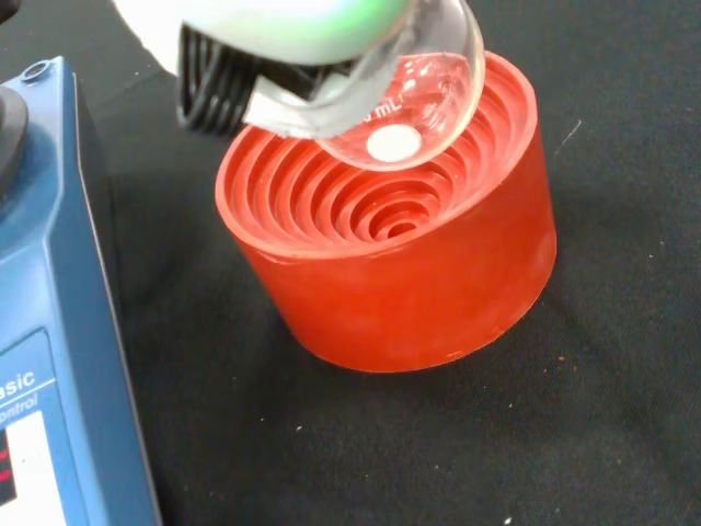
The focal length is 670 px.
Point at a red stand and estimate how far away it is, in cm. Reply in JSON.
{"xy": [383, 256], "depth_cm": 15.8}
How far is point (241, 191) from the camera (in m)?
0.200
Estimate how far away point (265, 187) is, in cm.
20.6
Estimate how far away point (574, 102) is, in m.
0.251
